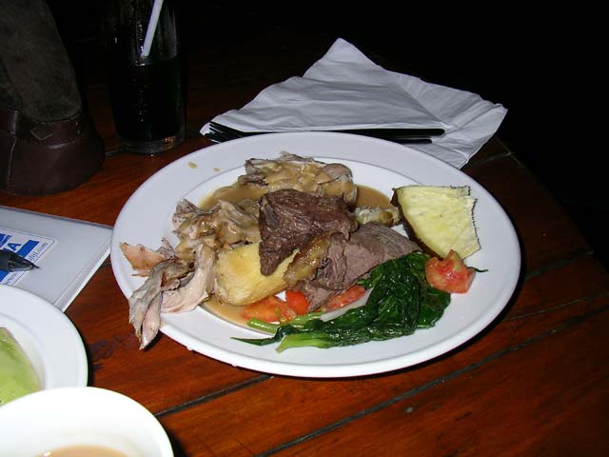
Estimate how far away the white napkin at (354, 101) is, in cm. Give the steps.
Opposite edges: (217, 115), (481, 147)
Physical span ≈ 26.6 cm
Apparent span = √((481 − 217)² + (147 − 115)²) = 266 px
Focal length ≈ 650 px
Distance = focal length × physical span / apparent span = 650 × 26.6 / 266 = 65.0 cm
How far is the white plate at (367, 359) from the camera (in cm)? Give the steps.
Opposite edges: (110, 255), (520, 255)
Physical span ≈ 28.8 cm
Apparent span = 520 − 110 = 410 px
Distance = focal length × physical span / apparent span = 650 × 28.8 / 410 = 45.7 cm
